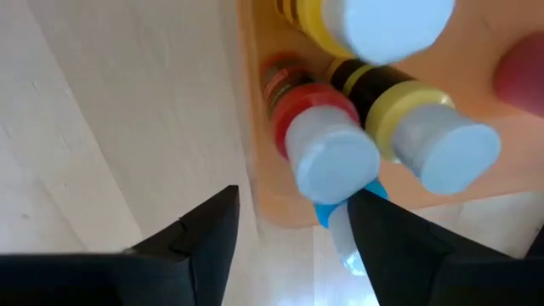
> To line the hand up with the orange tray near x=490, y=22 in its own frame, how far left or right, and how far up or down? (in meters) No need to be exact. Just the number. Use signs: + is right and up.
+0.12, +0.07
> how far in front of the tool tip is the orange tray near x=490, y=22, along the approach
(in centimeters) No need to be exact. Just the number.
9
